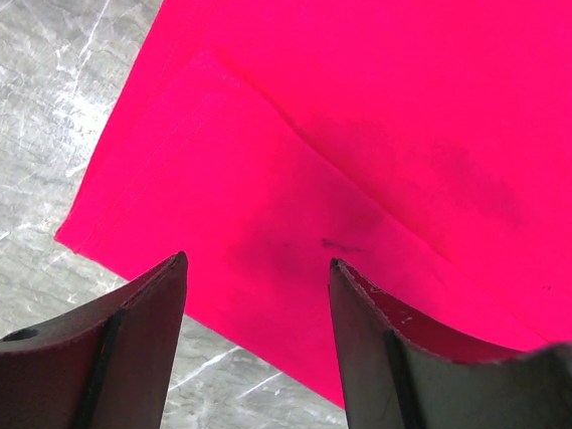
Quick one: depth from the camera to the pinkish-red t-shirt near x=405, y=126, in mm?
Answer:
About 193 millimetres
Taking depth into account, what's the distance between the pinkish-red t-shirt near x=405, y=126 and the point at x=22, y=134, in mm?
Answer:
About 188 millimetres
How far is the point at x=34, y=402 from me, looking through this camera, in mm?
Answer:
About 56 millimetres
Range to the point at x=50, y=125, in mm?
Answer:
About 188 millimetres
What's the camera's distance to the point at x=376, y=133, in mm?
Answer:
About 194 millimetres
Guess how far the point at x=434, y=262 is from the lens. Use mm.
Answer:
About 214 millimetres
